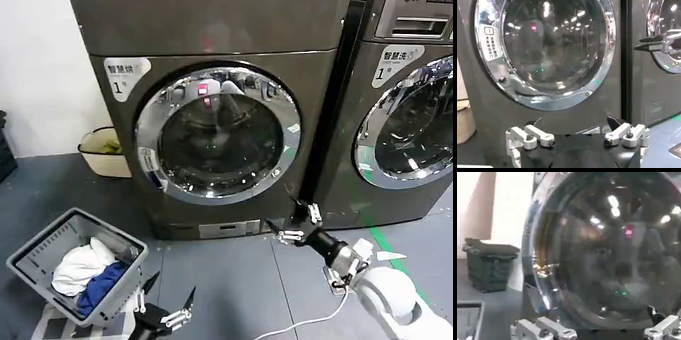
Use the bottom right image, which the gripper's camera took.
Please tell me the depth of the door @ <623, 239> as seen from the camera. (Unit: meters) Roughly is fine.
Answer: Approx. 0.47 meters
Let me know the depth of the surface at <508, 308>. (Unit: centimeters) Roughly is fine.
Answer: Approx. 157 centimeters
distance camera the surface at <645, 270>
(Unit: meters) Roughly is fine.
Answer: Approx. 0.43 meters
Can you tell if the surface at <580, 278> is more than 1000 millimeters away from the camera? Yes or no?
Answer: No
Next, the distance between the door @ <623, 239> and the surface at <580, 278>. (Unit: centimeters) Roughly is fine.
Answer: Approx. 17 centimeters
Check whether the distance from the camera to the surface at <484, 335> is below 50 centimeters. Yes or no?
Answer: No
